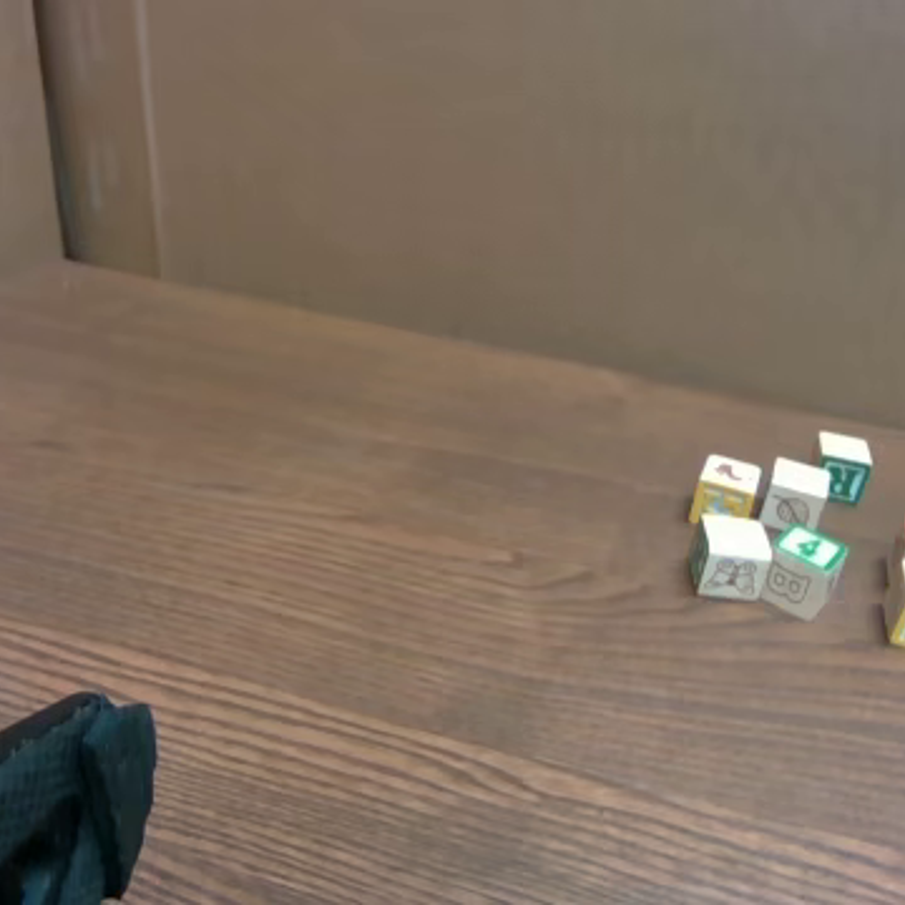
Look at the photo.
If the small cube at 732,554 were pushed a little toward the right edge of the frame, would it get farther from the centre?
=> yes
Is the horizontal gap from the small cube at 732,554 to the left edge bigger than half the image width?
=> yes
